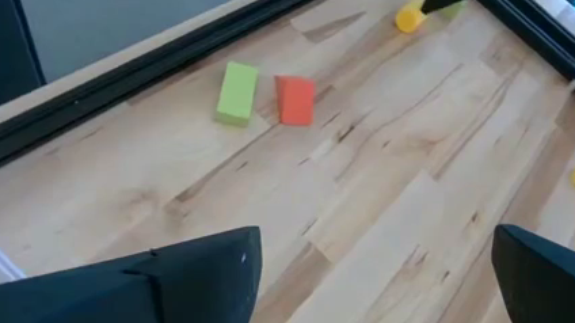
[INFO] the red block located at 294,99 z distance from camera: 16.8in
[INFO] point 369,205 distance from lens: 16.0in
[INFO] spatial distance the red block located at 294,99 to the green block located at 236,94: 2.2in
